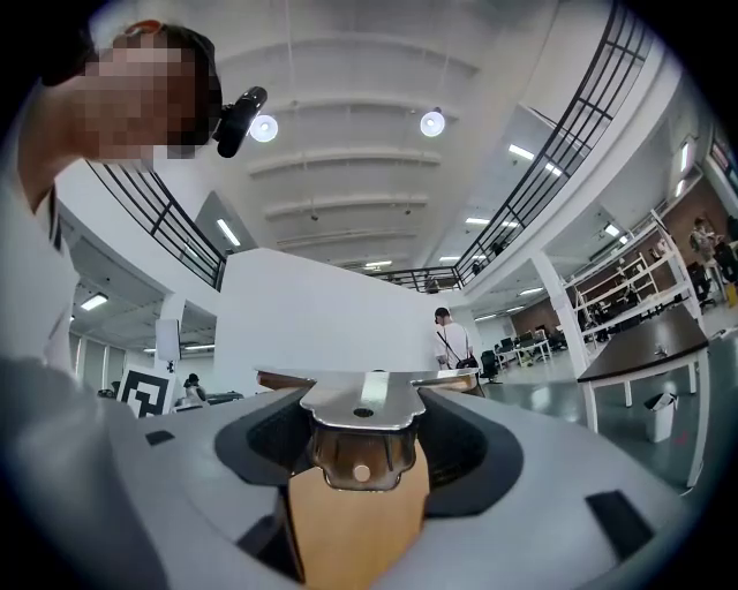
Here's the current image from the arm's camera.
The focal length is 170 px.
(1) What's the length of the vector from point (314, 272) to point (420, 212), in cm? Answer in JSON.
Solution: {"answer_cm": 507.0}
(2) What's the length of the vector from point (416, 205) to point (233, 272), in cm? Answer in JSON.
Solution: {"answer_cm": 593.0}
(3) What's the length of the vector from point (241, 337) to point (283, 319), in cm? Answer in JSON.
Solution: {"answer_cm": 73.1}
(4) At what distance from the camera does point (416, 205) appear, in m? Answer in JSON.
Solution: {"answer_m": 5.671}
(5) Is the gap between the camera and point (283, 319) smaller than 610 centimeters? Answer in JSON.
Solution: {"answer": true}
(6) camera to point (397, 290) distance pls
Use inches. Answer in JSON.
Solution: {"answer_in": 117.7}
